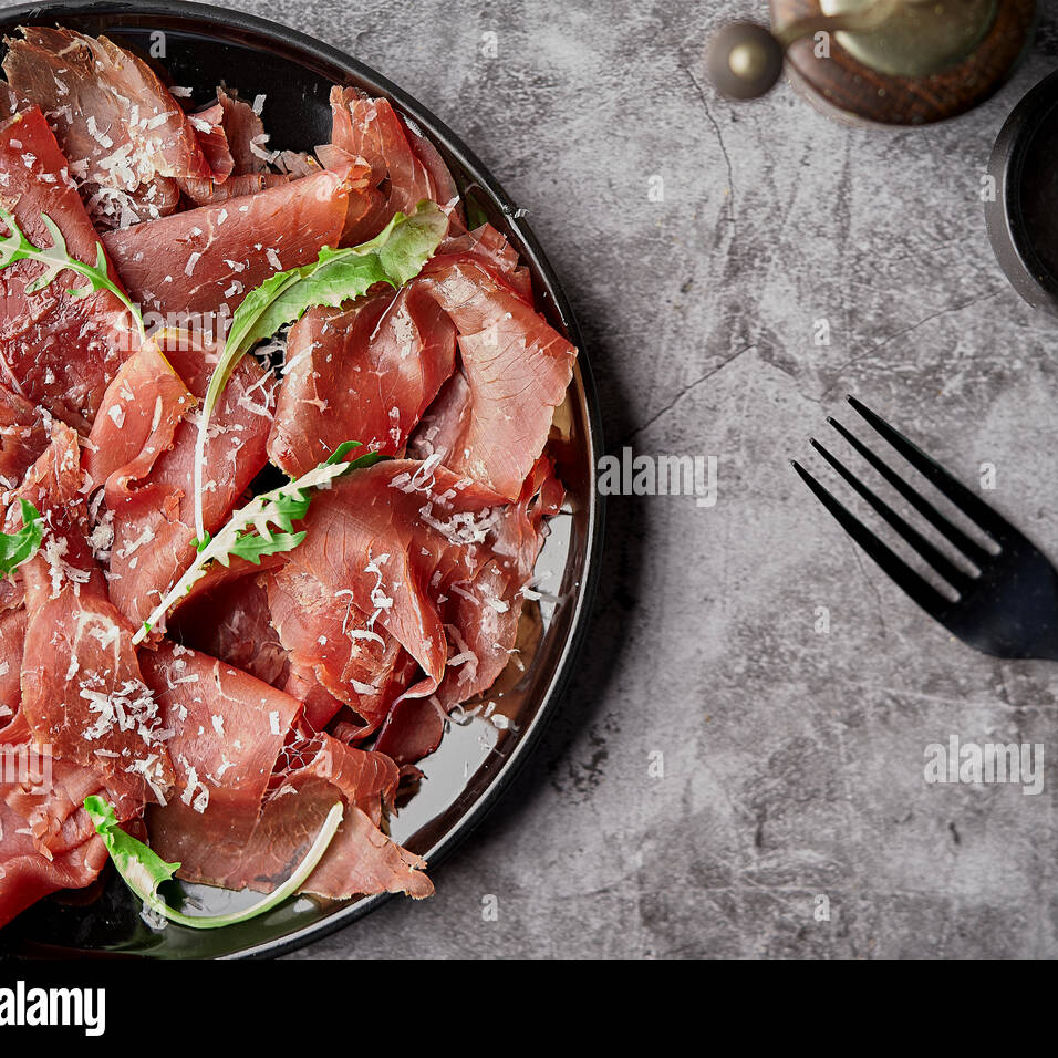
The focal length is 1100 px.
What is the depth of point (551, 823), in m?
0.303
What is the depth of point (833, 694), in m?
0.303
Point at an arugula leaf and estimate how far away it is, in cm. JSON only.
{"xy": [317, 291], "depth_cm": 26.6}
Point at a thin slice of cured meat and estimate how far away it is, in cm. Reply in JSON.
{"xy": [82, 645], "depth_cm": 26.5}
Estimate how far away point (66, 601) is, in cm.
26.7
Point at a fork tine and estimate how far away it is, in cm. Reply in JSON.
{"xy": [940, 477], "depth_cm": 29.6}
